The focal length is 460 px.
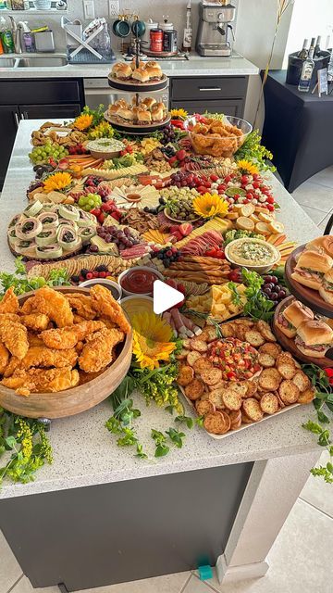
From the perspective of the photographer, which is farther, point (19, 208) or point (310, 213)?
point (310, 213)

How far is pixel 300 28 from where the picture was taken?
4.43 metres

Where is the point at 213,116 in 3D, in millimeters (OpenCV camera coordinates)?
(292, -1125, 2854)

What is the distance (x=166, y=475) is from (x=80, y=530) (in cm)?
37

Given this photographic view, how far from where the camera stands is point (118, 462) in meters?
1.07

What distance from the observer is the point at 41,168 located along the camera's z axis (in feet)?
7.72

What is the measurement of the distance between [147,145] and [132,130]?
0.12 meters

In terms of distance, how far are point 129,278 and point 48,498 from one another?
0.71 m

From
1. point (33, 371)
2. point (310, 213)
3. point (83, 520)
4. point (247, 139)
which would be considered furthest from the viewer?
point (310, 213)

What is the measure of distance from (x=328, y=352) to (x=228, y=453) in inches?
15.4

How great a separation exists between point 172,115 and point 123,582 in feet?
8.64

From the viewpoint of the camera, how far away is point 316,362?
1250 mm

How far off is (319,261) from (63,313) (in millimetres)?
638

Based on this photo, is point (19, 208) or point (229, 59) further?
point (229, 59)

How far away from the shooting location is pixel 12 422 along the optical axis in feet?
3.65

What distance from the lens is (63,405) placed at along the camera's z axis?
103 centimetres

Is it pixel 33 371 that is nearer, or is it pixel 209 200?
pixel 33 371

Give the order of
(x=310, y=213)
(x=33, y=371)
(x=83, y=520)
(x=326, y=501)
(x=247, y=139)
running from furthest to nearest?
(x=310, y=213), (x=247, y=139), (x=326, y=501), (x=83, y=520), (x=33, y=371)

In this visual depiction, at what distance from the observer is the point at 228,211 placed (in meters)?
2.06

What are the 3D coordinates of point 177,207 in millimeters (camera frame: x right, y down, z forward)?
(48, -403, 2061)

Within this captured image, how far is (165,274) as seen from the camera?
1.66 metres

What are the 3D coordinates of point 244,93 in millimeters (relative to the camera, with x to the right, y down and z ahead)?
(702, -1823, 4098)

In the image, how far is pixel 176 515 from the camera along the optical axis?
1.49m
